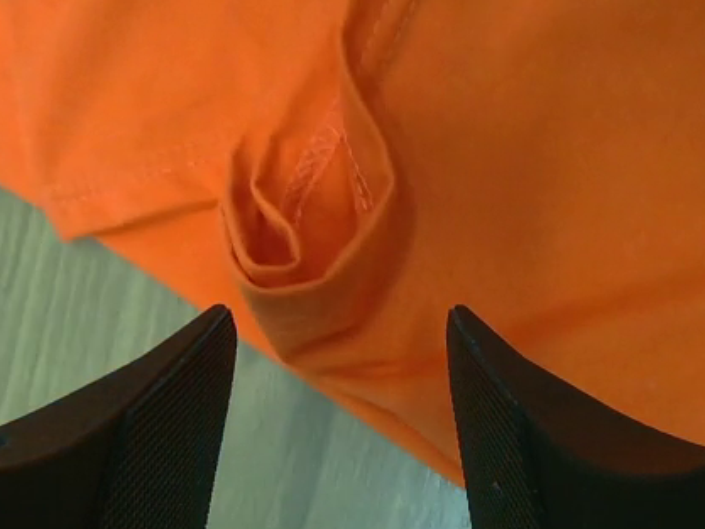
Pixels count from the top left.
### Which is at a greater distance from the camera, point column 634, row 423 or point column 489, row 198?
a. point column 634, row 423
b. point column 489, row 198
b. point column 489, row 198

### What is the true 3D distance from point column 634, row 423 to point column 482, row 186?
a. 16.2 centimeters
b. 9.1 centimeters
b. 9.1 centimeters

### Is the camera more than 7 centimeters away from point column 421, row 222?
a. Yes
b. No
a. Yes

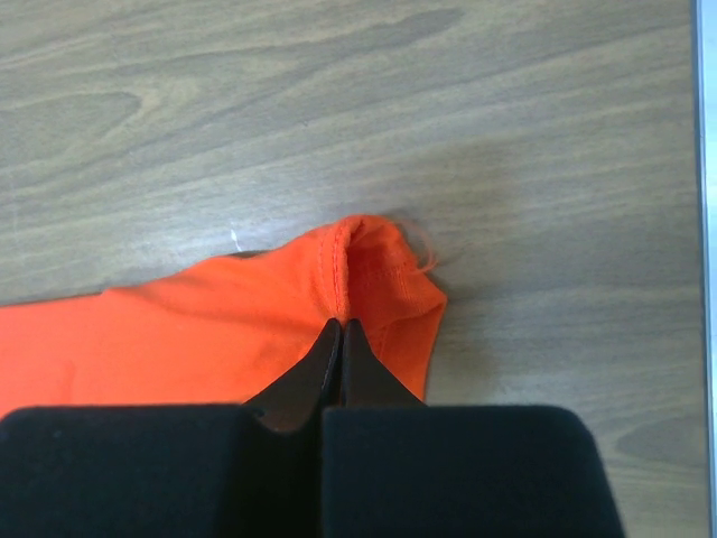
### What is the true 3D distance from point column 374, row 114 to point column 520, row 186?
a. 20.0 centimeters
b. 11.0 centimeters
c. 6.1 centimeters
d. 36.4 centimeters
c. 6.1 centimeters

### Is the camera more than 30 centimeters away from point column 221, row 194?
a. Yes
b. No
b. No

